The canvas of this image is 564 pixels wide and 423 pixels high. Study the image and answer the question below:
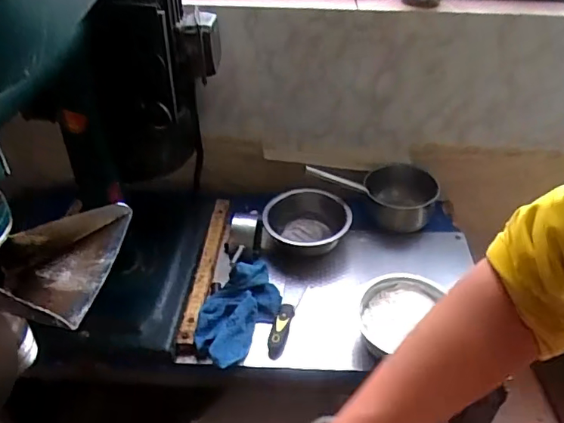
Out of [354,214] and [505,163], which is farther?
[505,163]

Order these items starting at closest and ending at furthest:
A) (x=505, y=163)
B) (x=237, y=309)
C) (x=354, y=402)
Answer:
(x=354, y=402)
(x=237, y=309)
(x=505, y=163)

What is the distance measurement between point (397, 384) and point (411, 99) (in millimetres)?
1011

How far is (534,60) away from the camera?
103.2 cm

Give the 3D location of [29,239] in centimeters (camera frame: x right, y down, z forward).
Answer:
(-27.8, 3.0, 56.5)

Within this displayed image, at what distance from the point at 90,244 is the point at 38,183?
0.993 metres

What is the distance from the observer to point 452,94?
1181mm

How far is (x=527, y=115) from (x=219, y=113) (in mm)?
710

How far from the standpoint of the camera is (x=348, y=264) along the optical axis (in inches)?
43.09

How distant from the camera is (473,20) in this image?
3.415 ft

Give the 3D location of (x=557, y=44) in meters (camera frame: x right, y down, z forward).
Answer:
(0.565, -0.342, 1.013)

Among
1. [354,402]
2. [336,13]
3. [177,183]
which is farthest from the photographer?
[177,183]

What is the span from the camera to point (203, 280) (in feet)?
3.225

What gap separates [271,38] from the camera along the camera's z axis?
3.292 feet

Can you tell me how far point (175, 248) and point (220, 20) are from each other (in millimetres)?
453

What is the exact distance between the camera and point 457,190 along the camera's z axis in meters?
1.289

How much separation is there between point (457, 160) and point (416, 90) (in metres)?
0.197

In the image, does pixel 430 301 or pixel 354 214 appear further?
pixel 354 214

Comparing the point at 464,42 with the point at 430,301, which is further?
the point at 464,42

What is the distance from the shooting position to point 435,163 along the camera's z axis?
1.223 meters

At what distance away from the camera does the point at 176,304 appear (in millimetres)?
928

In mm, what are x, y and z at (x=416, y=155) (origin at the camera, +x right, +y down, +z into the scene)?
(324, -133, 1201)

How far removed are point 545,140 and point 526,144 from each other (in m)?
0.043
